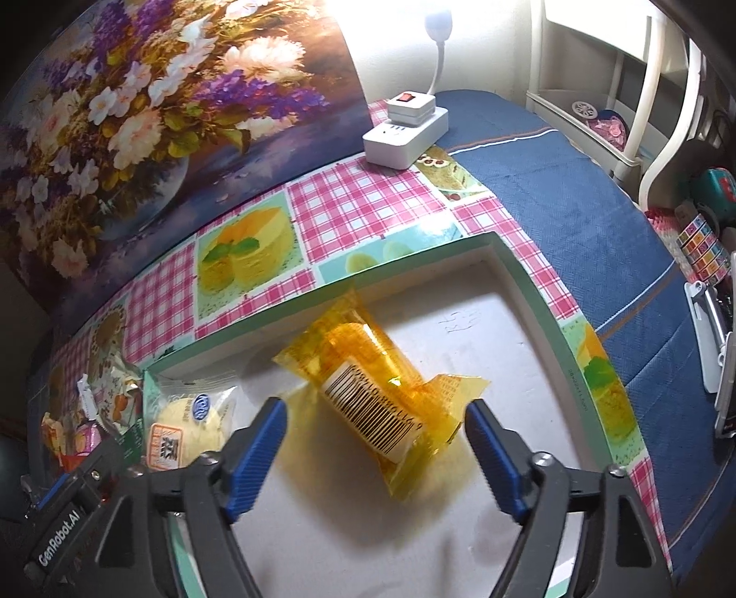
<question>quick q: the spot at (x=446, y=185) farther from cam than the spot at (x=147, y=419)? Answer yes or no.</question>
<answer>Yes</answer>
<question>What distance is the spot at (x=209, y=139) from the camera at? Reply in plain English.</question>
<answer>It's about 23.1 centimetres away.</answer>
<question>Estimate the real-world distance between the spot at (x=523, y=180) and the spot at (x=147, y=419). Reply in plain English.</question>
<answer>approx 39.7 centimetres</answer>
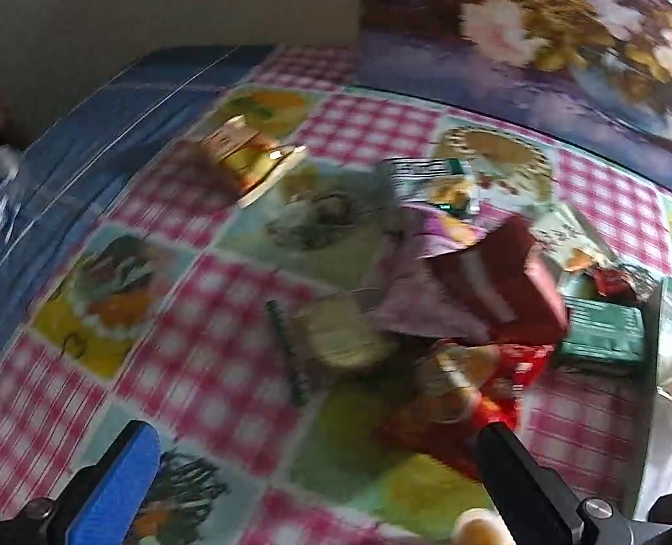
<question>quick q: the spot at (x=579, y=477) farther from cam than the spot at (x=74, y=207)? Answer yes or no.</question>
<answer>No</answer>
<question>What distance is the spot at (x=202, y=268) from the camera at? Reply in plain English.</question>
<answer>It's about 28.0 centimetres away.</answer>
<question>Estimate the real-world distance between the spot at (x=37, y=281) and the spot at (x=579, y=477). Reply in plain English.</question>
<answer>approx 44.4 centimetres</answer>
